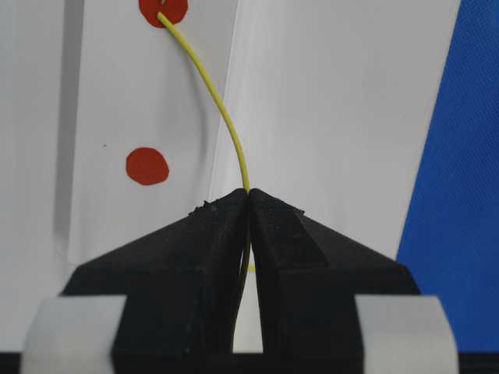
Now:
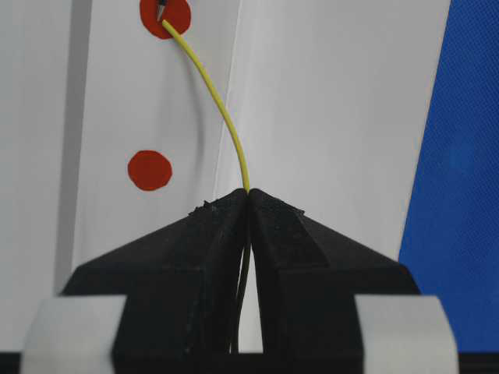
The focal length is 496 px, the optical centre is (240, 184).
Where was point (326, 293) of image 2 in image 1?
on the gripper
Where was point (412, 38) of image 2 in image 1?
out of view
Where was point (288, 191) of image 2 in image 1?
[310, 47]
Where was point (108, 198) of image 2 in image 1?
[118, 34]
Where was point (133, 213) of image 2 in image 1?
[145, 52]
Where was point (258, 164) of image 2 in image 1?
[279, 15]
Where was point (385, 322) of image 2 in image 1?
on the gripper
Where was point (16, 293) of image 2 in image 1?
[18, 154]
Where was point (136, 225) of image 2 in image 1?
[147, 66]
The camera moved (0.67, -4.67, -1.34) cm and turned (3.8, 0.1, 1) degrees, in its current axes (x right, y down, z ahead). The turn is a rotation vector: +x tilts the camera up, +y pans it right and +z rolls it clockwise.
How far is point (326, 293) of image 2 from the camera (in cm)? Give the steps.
Match in image 1: it moves with the camera, so can't triangulate
Depth ≈ 7.0 cm
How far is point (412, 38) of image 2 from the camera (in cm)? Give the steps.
Match in image 1: out of view, so can't triangulate
Depth ≈ 21.1 cm
